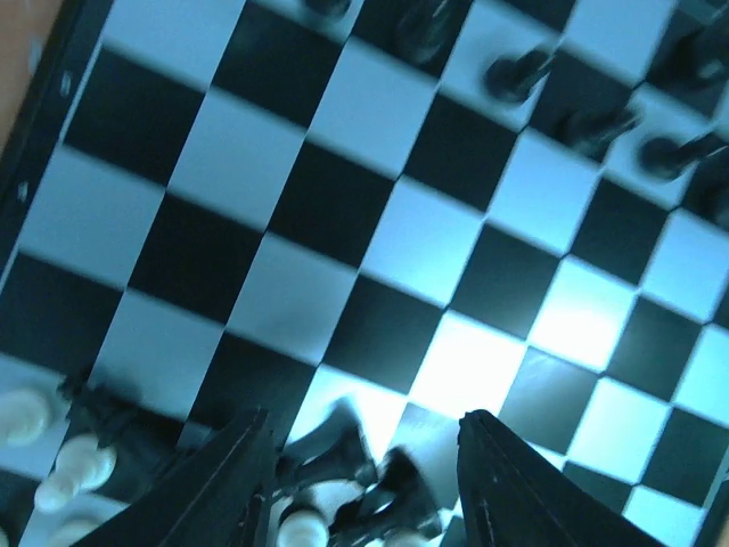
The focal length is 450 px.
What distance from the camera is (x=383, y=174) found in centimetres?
14.0

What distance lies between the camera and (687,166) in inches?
5.67

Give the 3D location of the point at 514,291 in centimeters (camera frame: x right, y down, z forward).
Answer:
(5.2, 0.6, 14.9)

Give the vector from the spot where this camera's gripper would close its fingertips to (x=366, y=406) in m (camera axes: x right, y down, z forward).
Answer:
(0.000, 0.008, 0.050)

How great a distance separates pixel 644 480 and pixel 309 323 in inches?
5.41

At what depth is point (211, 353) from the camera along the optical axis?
0.14m

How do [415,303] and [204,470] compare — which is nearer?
[204,470]

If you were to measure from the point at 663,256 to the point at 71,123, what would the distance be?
197 millimetres

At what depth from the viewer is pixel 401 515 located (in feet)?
0.46

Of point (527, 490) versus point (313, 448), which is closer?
point (527, 490)

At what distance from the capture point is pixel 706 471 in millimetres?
167

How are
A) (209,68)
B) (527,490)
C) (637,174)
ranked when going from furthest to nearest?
(637,174)
(209,68)
(527,490)

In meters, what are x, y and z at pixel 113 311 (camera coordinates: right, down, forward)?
(-0.074, 0.011, 0.133)

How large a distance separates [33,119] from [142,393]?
86 millimetres

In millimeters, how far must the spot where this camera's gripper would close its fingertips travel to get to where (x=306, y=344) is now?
51

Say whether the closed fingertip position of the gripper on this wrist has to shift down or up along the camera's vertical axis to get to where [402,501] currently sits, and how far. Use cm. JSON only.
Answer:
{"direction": "down", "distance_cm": 3.8}

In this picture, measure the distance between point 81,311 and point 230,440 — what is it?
3.29 inches

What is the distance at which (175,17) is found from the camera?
0.422ft

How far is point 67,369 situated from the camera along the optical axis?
13.2cm

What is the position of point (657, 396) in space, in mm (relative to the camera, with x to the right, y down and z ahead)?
(108, 44, 161)

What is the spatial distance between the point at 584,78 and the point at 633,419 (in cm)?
12.2

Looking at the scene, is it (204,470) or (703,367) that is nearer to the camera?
(204,470)

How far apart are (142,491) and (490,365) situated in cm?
11.8

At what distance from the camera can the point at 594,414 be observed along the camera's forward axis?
15.8 centimetres

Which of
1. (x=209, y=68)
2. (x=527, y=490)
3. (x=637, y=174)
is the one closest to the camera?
(x=527, y=490)

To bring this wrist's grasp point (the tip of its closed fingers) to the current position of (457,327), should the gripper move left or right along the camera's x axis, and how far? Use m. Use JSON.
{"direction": "right", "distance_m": 0.031}

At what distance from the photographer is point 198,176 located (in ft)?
0.44
